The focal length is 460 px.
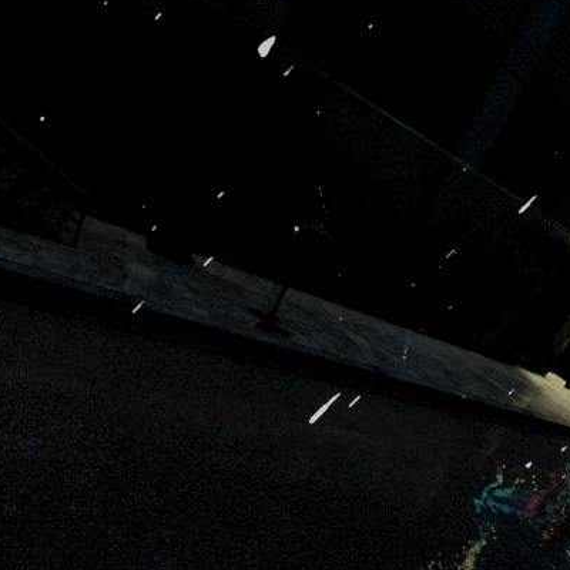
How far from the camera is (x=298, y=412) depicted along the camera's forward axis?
6683mm

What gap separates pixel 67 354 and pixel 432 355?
9505 mm

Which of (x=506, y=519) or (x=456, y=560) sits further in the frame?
(x=506, y=519)

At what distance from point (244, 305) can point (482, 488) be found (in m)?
5.48

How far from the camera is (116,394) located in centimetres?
534

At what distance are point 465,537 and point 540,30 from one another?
12.4m

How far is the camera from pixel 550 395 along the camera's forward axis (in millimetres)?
14292

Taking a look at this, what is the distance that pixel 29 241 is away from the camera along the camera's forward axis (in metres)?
7.75

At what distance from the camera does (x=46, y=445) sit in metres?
4.22

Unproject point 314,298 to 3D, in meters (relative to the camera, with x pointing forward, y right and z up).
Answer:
(12.43, 0.85, -0.45)

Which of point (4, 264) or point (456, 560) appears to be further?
point (4, 264)

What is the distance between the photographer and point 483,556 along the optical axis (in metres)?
5.18

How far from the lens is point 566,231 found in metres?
14.4

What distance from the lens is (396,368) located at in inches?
387

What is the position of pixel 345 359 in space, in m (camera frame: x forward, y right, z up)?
(8.83, 1.23, -1.53)

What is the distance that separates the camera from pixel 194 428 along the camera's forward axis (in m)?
5.32

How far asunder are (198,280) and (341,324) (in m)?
3.70

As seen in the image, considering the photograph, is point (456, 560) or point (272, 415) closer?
point (456, 560)

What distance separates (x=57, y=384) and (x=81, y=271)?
2.82 meters

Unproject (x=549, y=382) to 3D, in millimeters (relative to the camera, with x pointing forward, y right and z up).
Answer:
(16307, 10135, -3801)

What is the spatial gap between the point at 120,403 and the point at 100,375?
560mm
